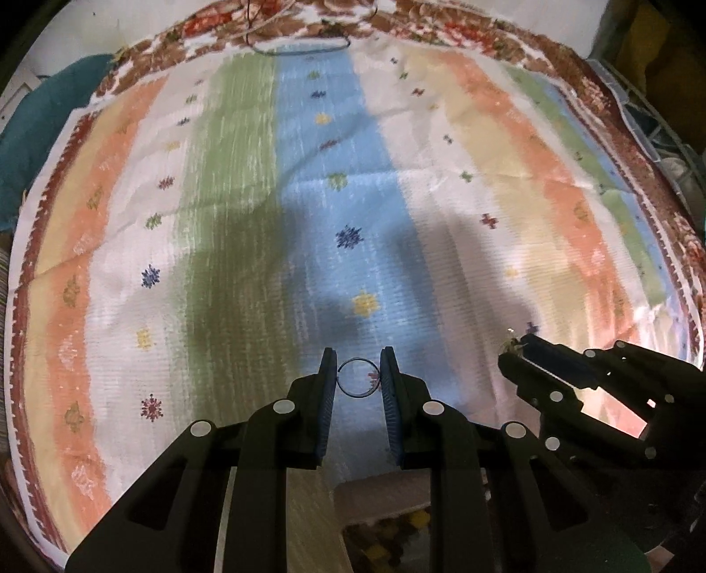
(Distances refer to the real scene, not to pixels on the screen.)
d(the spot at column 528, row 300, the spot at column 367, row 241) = 16cm
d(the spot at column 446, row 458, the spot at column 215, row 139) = 35cm
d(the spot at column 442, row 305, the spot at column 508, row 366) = 8cm
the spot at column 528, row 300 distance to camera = 22cm
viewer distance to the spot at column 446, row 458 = 6cm
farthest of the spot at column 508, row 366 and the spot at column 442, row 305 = The spot at column 442, row 305
